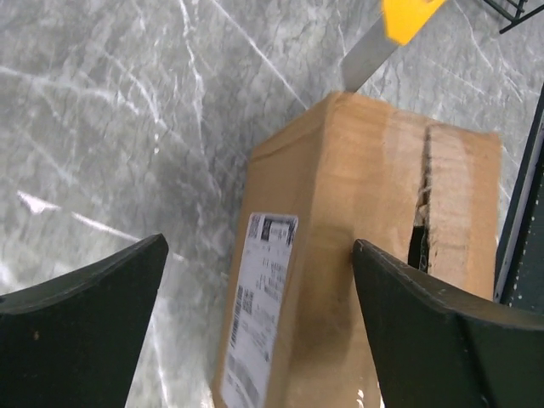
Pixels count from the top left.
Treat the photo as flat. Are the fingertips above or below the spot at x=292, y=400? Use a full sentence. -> The fingertips appear above the spot at x=292, y=400 in the photo.
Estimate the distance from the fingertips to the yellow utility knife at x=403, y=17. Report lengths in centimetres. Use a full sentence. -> The distance separating the yellow utility knife at x=403, y=17 from the fingertips is 11.3 centimetres.
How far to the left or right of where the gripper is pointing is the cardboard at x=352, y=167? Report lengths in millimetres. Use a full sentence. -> The lateral shift required before the jaws line up with the cardboard at x=352, y=167 is 43 millimetres to the right.
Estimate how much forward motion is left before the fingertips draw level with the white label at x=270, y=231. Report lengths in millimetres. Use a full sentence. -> Depth-wise, along the approach, the white label at x=270, y=231 lies in front of the fingers by 25 millimetres.
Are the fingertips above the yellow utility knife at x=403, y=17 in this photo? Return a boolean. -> False.
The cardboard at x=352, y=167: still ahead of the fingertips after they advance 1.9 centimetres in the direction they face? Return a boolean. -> true
